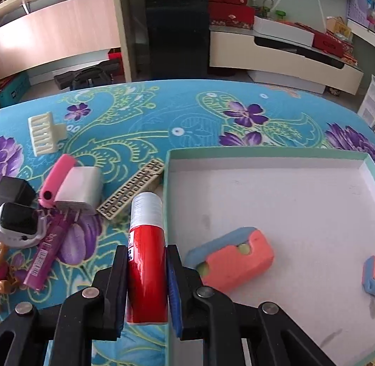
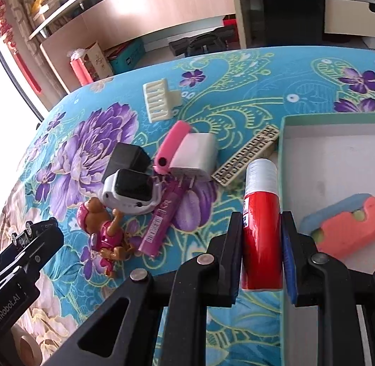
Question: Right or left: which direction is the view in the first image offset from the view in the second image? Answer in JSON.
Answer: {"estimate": "right"}

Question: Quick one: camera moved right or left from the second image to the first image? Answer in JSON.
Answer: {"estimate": "right"}

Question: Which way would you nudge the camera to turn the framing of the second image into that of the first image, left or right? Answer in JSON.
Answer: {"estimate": "right"}

